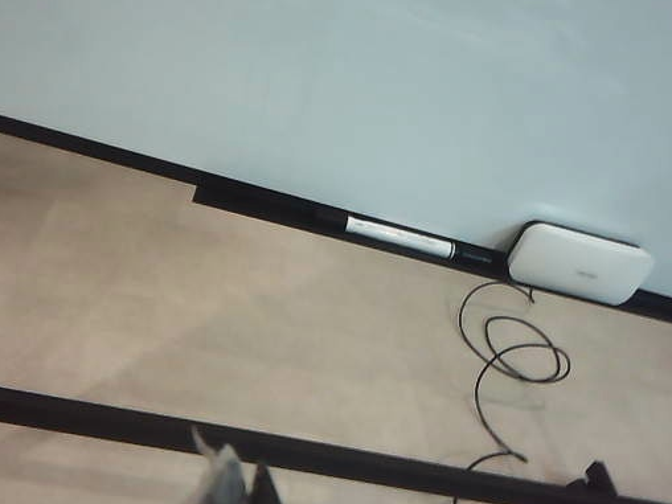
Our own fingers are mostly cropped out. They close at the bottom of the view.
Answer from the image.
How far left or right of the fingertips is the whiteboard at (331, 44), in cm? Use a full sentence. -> The arm's lateral step to align the jaws with the whiteboard at (331, 44) is 2.8 centimetres to the right.
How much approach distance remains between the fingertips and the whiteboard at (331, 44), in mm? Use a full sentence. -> The forward distance from the fingertips along the gripper's pointing direction to the whiteboard at (331, 44) is 420 millimetres.
